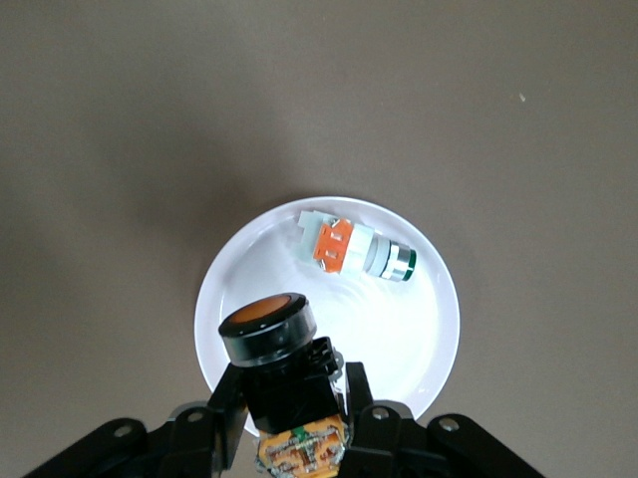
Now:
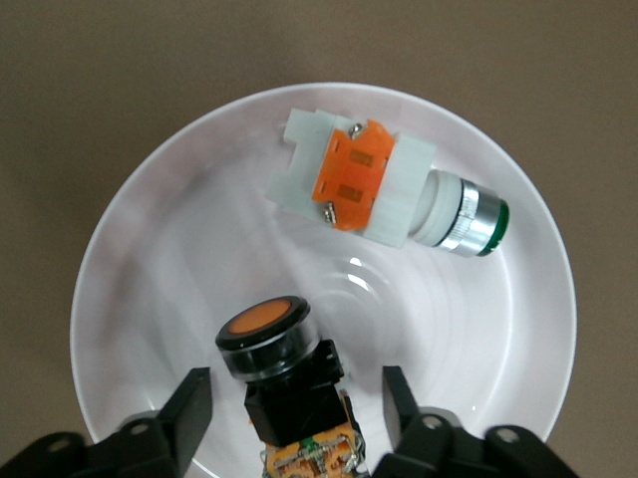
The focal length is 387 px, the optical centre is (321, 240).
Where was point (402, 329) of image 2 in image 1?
[366, 321]
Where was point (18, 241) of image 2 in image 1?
[160, 283]
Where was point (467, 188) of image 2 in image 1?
[392, 246]
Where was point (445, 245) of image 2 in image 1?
[384, 276]
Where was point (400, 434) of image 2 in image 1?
on the gripper
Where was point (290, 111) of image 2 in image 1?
[300, 212]
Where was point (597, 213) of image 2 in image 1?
[476, 251]
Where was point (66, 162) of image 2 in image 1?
[183, 240]
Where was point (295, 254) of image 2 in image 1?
[306, 283]
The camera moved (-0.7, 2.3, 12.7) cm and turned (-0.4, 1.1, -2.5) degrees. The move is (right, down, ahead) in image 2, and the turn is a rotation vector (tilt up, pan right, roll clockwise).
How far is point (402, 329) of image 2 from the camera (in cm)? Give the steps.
Same point in image 1: (366, 321)
Lens distortion: small
With the camera's turn undone = (366, 321) rotated by (0.4, -1.1, 2.5) degrees = (355, 320)
Shift in x = 355 - 402 = -47 px
Pixels from centre = 355 - 321 = 34 px
Depth = (focal length × move right - pixels from centre × move ahead) / shift = (387 × (-0.7) - 34 × 12.7) / (-47) = (-270.9 - 431.8) / (-47) = -702.7 / (-47) = 15.0 cm
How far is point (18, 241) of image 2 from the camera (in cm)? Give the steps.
Same point in image 1: (160, 283)
Lens distortion: small
With the camera's turn undone = (160, 283) rotated by (0.4, -1.1, 2.5) degrees = (150, 273)
Shift in x = 150 - 18 = 132 px
Pixels from centre = 150 - 321 = -171 px
Depth = (focal length × move right - pixels from centre × move ahead) / shift = (387 × (-0.7) - (-171) × 12.7) / 132 = (-270.9 - (-2171.7)) / 132 = 1900.8 / 132 = 14.4 cm
